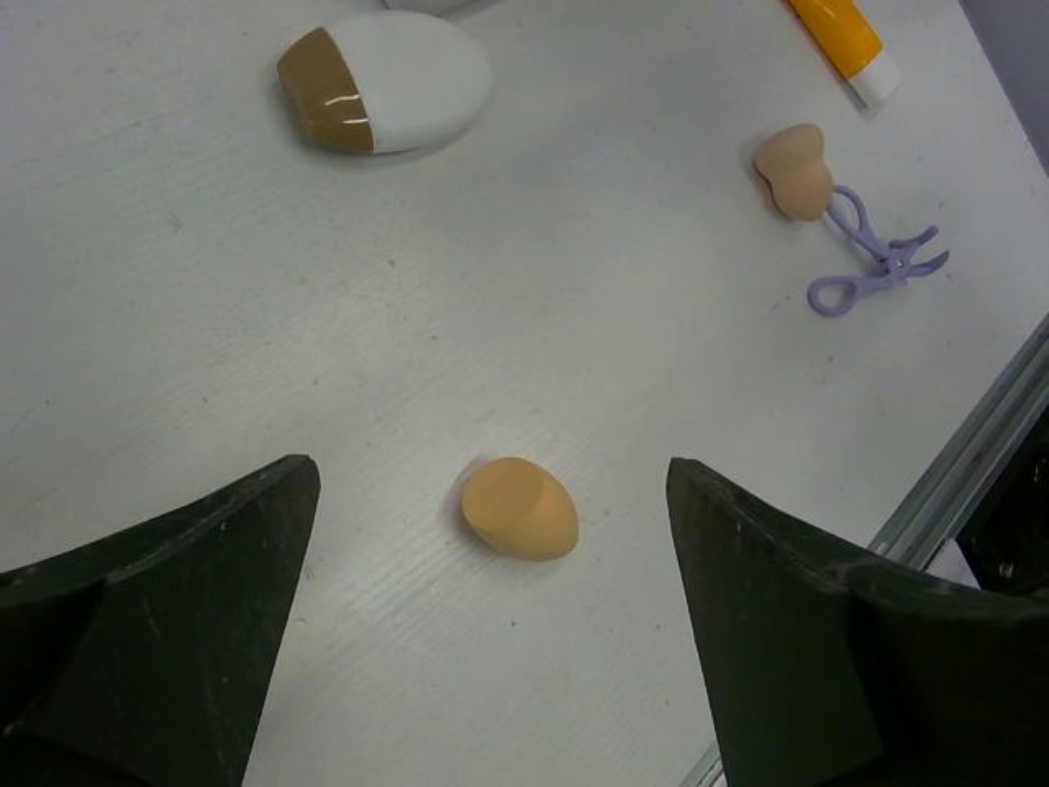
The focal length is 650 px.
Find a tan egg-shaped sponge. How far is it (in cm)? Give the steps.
Position in the image: (518, 507)
Edge pixels: (480, 469), (564, 554)
Size in pixels = √((564 - 480)² + (554 - 469)²) = 120 px
Real size ≈ 5.2 cm
Depth = focal length · real size / size in pixels = 650 · 5.2 / 120 = 28.2 cm
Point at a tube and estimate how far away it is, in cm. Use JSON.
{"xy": [864, 69], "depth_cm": 42.8}
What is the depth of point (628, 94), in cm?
36.2
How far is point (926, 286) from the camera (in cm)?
45.3
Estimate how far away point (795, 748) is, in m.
0.08
